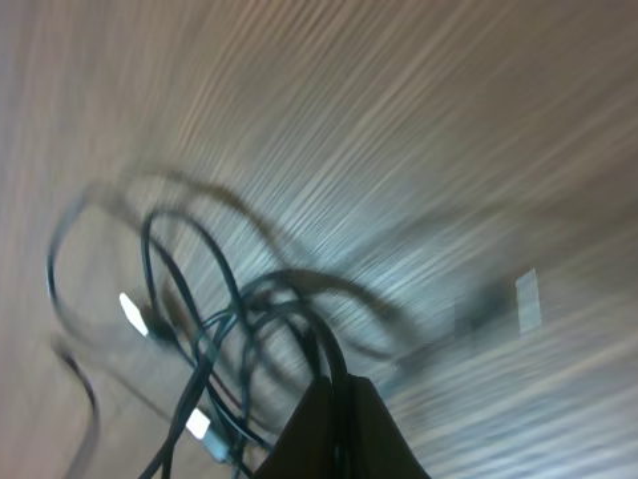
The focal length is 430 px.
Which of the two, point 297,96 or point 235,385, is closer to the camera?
point 297,96

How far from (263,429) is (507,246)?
0.149 metres

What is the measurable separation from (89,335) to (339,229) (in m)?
0.220

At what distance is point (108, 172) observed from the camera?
0.738 ft

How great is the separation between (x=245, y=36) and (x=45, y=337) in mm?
294

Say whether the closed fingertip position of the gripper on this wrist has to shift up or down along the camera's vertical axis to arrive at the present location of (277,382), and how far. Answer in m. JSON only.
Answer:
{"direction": "down", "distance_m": 0.029}

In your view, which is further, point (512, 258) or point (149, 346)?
point (149, 346)

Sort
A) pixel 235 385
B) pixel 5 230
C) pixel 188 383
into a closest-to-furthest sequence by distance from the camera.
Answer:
pixel 235 385 < pixel 188 383 < pixel 5 230

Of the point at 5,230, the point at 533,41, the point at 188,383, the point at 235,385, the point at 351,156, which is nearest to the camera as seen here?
the point at 533,41

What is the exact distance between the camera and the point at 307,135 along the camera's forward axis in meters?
0.148

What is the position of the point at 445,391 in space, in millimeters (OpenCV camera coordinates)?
(43, 51, 142)

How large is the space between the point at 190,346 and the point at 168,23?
14.9 cm

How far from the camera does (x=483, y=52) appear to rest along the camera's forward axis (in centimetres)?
10.9

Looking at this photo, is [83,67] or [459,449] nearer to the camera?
[459,449]

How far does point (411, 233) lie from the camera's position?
0.440ft

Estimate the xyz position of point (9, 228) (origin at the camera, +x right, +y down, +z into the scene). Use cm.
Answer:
(-22.0, -0.8, 31.8)

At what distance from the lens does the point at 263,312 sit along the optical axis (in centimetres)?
18.4

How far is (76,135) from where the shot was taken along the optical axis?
0.233 meters

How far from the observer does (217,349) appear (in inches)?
8.32

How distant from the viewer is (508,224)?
4.57 inches

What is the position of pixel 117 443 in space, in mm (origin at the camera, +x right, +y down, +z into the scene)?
(-141, 144, 311)

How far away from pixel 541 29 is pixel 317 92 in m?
0.068

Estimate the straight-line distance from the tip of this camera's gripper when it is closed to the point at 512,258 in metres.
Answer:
0.062

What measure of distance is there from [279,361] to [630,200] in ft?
0.464

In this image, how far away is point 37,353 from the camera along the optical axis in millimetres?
353

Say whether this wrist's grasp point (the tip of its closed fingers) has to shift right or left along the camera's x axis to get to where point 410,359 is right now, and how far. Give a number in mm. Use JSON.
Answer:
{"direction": "right", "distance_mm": 26}

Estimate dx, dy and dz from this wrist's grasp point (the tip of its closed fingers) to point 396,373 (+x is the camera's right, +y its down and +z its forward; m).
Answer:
(0.022, 0.013, 0.057)
